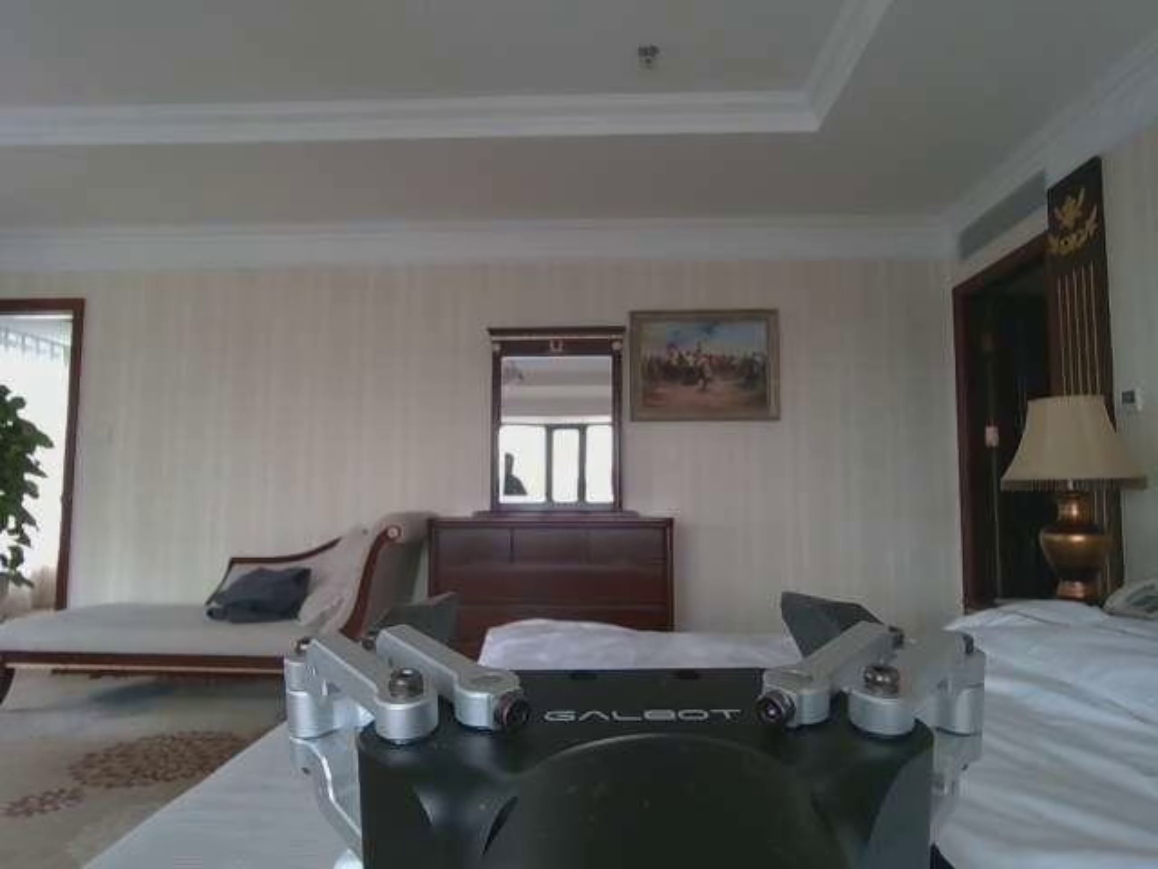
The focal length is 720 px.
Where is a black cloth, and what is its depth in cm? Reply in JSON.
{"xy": [263, 596], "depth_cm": 329.9}
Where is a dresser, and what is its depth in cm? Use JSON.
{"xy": [585, 569], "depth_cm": 334.7}
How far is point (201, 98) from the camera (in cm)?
291.9
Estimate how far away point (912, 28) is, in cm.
232.6
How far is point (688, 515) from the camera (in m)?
3.825
